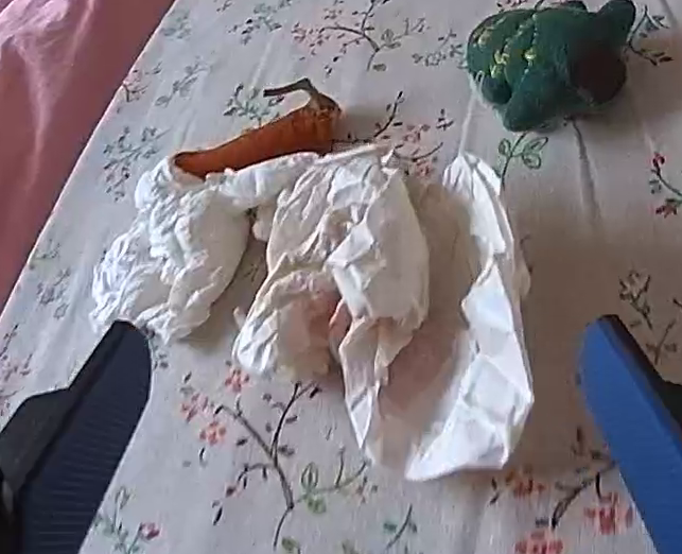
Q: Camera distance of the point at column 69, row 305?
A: It's roughly 0.285 meters from the lens.
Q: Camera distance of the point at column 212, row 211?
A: It's roughly 0.237 meters from the lens.
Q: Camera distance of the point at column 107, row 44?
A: It's roughly 0.408 meters from the lens.
